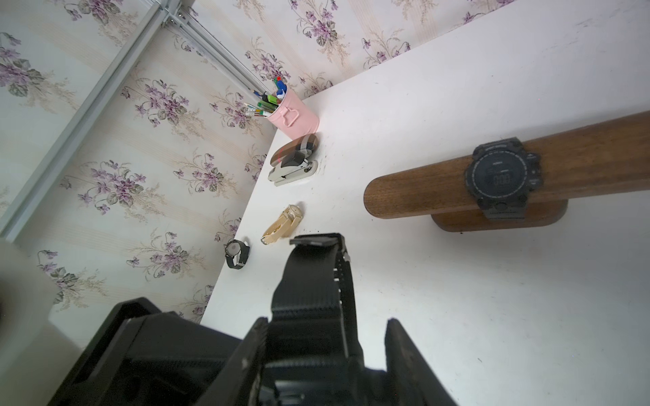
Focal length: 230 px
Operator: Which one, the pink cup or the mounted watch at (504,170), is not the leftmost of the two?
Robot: The mounted watch.
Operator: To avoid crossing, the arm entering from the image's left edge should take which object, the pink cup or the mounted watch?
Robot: The pink cup.
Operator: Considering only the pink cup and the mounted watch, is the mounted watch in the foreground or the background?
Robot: The foreground.
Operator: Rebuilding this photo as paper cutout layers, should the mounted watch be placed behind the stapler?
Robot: No.
